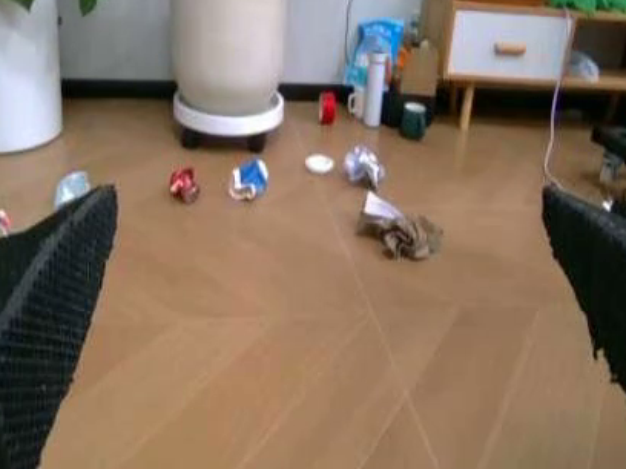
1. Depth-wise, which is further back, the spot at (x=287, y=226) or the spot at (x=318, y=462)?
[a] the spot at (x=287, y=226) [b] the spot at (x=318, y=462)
a
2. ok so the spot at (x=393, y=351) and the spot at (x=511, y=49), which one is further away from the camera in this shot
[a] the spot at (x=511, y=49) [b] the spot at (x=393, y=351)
a
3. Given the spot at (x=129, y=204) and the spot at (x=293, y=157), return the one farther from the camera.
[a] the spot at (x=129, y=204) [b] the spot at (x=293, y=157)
b
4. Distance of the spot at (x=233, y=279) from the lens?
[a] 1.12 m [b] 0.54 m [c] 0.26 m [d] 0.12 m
a
